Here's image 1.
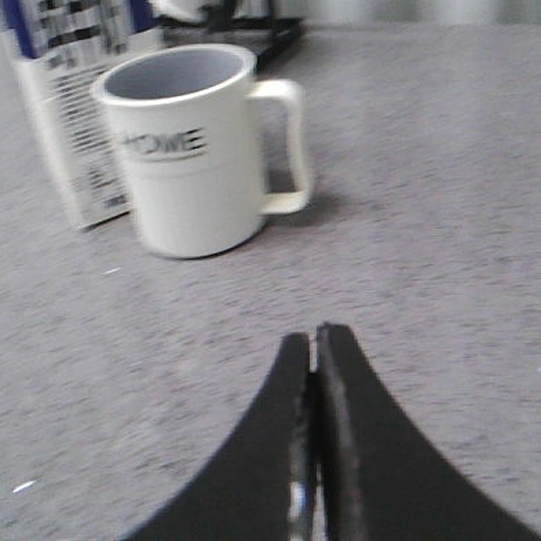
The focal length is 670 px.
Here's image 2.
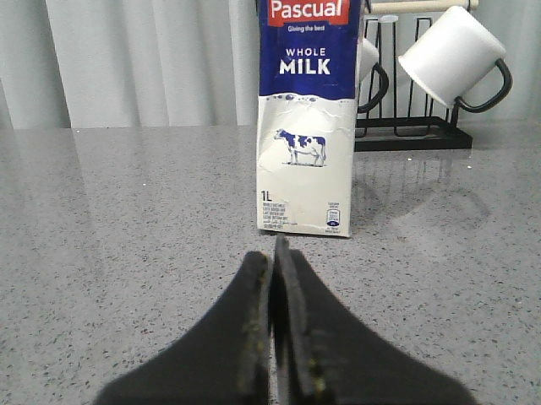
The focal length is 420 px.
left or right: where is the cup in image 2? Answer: Right.
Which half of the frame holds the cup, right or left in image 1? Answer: Left.
